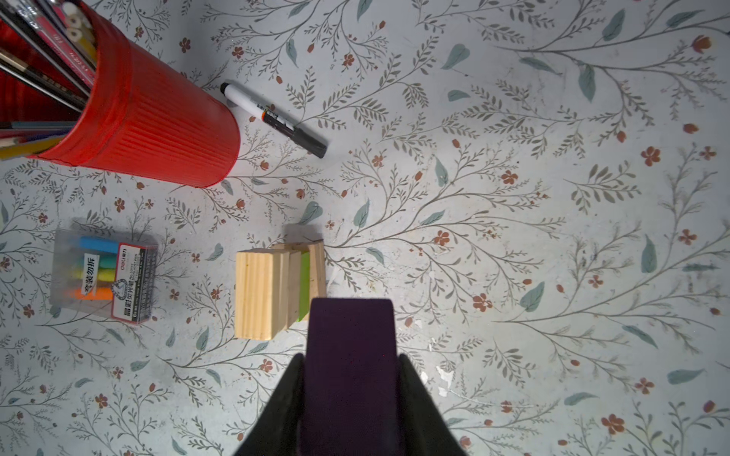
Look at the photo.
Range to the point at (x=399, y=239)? 28.6 cm
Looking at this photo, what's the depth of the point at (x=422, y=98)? 28.1 cm
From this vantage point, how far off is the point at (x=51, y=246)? 36.0 cm
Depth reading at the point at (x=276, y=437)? 5.7 cm
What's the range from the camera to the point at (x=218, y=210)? 32.0 cm
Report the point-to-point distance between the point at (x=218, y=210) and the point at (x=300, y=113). 15.2 cm
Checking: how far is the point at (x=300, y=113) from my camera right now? 30.2 cm
